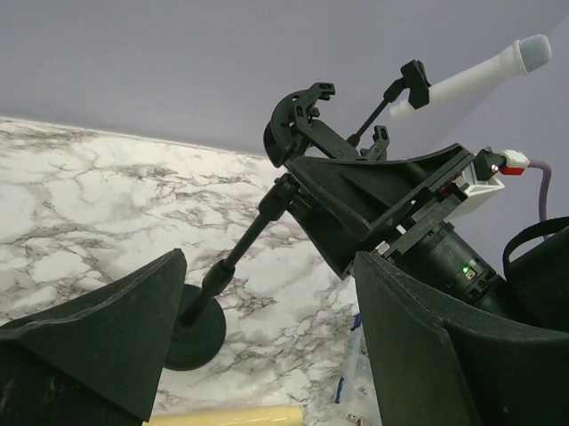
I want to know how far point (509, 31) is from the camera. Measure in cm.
Roughly 71.8 cm.
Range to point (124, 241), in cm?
Roughly 47.5 cm.
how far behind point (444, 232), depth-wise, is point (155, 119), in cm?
Roughly 35.7 cm.
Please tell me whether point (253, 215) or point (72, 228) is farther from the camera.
Point (253, 215).
